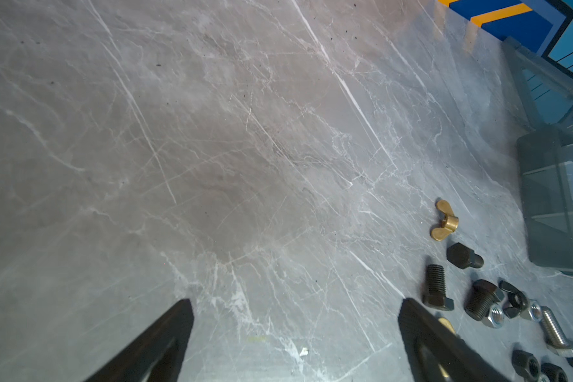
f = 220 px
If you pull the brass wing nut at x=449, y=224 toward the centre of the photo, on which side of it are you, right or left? left
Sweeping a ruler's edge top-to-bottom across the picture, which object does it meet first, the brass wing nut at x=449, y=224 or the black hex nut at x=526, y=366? the brass wing nut
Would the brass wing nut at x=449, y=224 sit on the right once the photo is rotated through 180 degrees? no
